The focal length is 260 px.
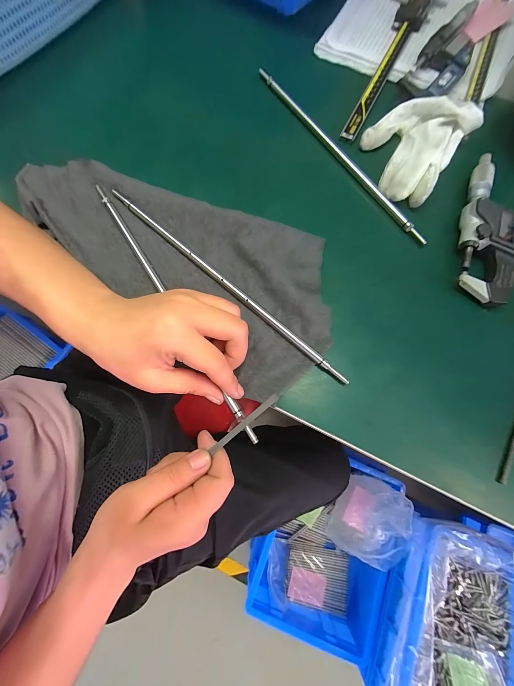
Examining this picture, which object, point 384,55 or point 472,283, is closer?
point 472,283

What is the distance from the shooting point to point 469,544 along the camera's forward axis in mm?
528

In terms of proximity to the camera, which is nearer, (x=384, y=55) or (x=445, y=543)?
(x=384, y=55)

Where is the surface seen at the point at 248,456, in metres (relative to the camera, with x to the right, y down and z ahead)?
(-0.015, 0.189, 0.427)

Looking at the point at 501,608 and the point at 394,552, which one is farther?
the point at 501,608

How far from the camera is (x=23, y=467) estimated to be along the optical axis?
23.2 cm

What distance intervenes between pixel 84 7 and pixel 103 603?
0.629 meters

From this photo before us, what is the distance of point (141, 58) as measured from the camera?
365 millimetres

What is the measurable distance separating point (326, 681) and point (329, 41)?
6.410ft

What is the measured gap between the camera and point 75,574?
0.173m

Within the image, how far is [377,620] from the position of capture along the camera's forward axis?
59.5 cm

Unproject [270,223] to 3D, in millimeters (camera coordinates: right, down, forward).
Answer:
(13, -113, 241)

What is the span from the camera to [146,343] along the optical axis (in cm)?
16.3

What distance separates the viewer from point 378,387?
0.224 metres

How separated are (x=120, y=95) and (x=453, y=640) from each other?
121.5 cm

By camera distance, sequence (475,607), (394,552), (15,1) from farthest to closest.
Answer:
(475,607) > (394,552) > (15,1)

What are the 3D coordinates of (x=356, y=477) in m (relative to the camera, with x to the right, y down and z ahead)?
(0.271, 0.364, 0.693)

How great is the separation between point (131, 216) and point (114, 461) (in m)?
0.249

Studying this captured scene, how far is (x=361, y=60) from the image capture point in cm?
30.7

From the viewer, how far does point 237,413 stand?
0.653 ft

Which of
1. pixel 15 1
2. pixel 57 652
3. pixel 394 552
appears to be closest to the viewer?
pixel 57 652

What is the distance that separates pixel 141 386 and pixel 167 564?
0.317m

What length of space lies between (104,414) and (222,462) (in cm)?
18.6
